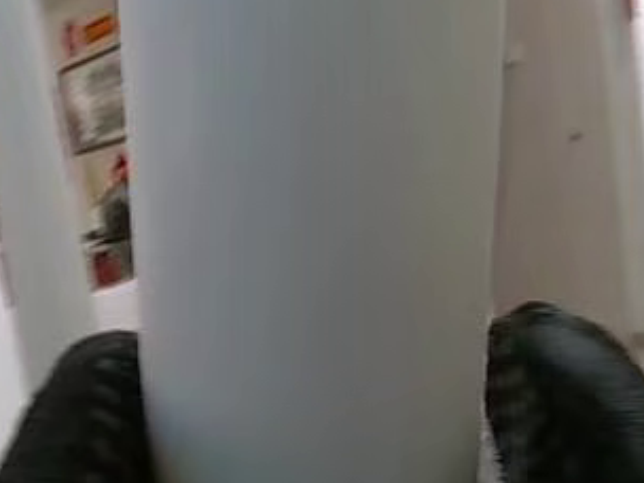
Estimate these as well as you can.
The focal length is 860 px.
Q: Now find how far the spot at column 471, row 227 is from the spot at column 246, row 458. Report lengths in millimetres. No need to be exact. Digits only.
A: 29
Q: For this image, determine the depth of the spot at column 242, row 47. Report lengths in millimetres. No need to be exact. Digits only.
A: 69
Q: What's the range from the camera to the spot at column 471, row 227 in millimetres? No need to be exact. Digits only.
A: 77
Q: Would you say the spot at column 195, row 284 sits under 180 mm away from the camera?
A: yes
